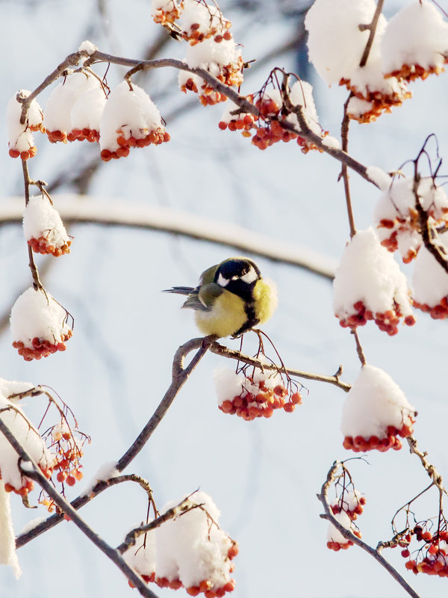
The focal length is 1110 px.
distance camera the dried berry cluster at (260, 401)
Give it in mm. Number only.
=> 805
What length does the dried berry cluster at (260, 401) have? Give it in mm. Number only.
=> 60
